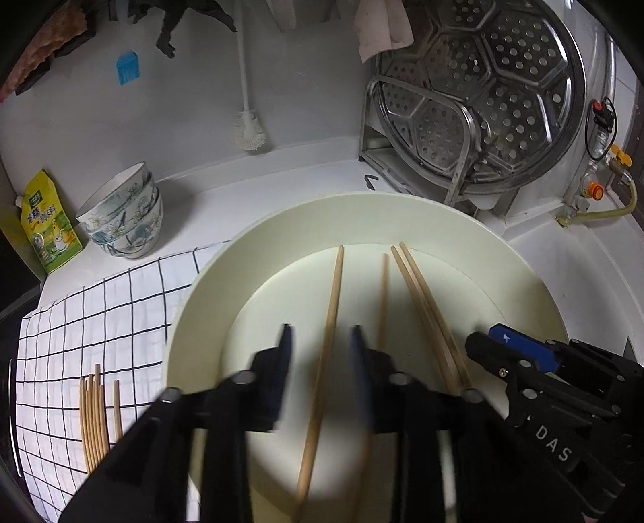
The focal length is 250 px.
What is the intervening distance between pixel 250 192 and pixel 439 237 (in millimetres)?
276

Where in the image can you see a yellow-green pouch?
[48,225]

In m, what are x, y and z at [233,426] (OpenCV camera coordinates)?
(-0.025, 0.044, 0.056)

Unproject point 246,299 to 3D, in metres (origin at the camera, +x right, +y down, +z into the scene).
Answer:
(-0.064, 0.026, 0.204)

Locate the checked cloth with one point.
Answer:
[101,314]

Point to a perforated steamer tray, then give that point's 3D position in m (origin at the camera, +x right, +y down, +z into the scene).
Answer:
(483, 93), at (0.169, -0.185, 0.164)

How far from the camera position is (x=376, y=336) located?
18.8 centimetres

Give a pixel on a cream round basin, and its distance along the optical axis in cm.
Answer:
[282, 241], 20.9 cm

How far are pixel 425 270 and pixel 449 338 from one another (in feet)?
0.244

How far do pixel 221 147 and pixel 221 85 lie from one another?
0.101 meters

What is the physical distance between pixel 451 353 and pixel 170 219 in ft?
1.289

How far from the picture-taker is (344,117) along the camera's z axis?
1.188ft

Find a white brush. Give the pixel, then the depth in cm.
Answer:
[250, 129], 30.8 cm

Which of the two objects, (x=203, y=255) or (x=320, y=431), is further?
(x=203, y=255)

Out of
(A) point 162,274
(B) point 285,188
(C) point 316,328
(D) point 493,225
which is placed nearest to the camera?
(C) point 316,328

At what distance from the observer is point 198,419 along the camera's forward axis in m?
0.068

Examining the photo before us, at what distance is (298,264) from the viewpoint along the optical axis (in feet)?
0.756

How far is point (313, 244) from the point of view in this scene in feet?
0.756

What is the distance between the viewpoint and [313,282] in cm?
22.0

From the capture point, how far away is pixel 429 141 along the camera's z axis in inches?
10.29

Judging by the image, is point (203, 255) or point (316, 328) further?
point (203, 255)

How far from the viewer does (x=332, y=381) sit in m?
0.167
